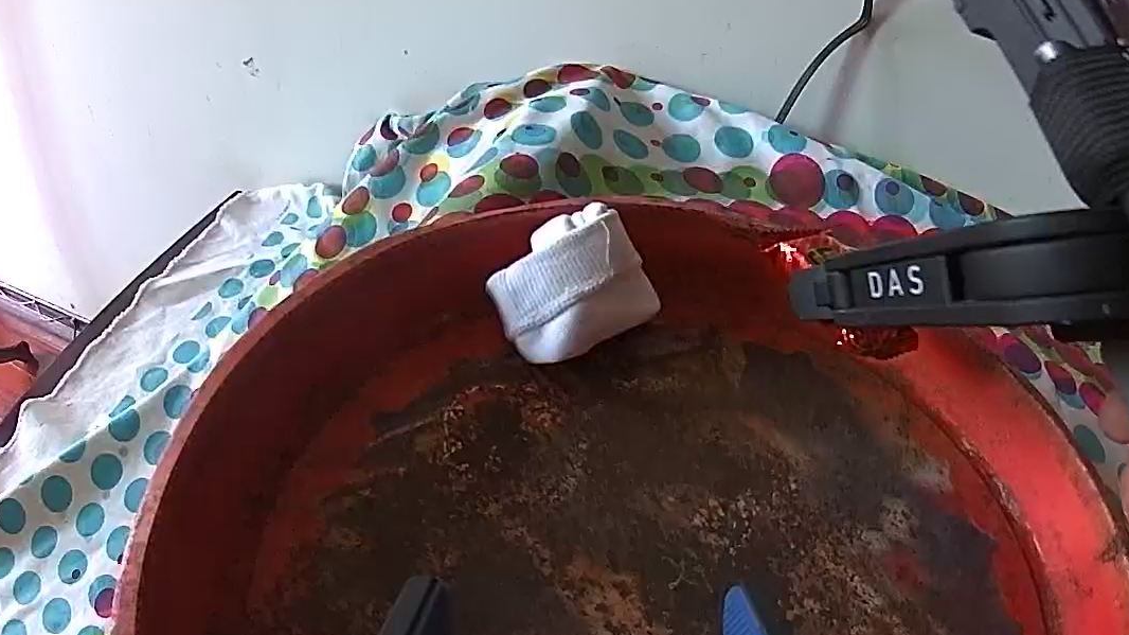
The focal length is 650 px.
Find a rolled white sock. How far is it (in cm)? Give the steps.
Position in the image: (573, 300)
Opposite edges: (501, 320), (636, 251)
Apparent size = sqrt((636 - 501)**2 + (320 - 251)**2) = 152 px
Actual size ~ 5.6 cm
Depth = focal length * actual size / apparent size = 650 * 5.6 / 152 = 23.9 cm
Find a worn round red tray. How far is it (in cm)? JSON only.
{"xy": [1085, 533], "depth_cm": 19.1}
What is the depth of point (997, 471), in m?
0.237
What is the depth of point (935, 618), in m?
0.194
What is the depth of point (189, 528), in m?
0.158
